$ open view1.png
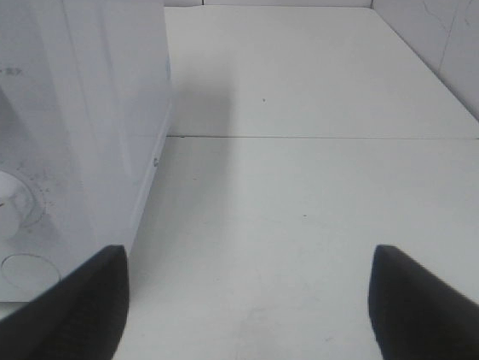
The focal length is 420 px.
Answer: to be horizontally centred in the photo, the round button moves right.
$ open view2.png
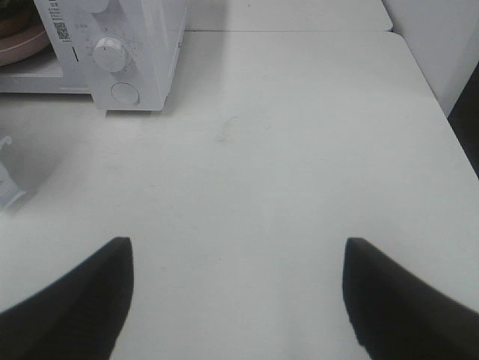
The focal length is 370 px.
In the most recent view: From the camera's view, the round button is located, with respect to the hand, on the left.
